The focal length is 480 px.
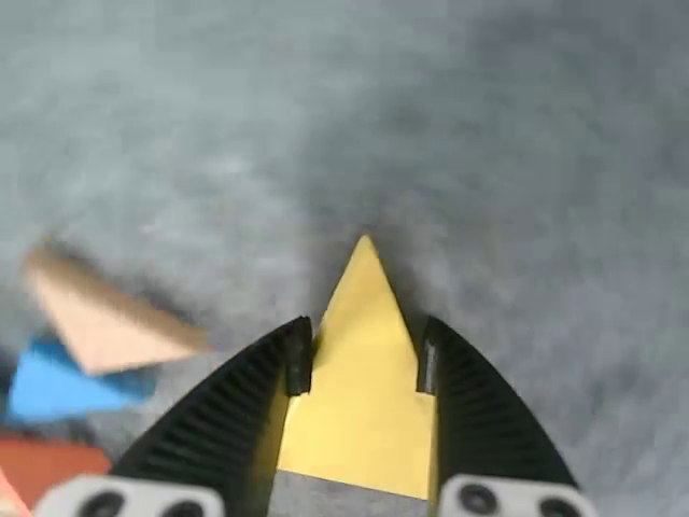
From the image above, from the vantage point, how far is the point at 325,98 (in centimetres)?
9.9

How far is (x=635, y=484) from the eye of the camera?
0.511 ft

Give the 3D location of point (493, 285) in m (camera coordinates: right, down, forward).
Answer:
(0.034, 0.007, 0.119)

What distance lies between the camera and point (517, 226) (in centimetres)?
11.0

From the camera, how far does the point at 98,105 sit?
0.338 feet

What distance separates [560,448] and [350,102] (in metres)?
0.120

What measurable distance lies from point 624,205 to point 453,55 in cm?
5.0

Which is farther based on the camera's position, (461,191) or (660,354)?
(660,354)

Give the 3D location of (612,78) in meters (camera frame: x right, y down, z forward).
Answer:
(0.050, -0.035, 0.094)

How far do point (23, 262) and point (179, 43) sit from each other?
0.072m

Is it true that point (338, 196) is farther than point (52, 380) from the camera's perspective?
No

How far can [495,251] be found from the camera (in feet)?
0.373

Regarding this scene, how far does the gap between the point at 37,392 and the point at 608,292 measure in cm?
15.6

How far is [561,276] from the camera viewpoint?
116 mm

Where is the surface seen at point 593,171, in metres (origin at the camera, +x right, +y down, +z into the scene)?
(0.050, -0.018, 0.103)

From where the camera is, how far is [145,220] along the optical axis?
116mm

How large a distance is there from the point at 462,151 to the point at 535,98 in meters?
0.017

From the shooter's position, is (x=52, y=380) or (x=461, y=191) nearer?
(x=461, y=191)

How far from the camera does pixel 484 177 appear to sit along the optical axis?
105mm

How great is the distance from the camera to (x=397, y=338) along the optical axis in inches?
4.63

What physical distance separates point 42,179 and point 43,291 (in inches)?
1.17
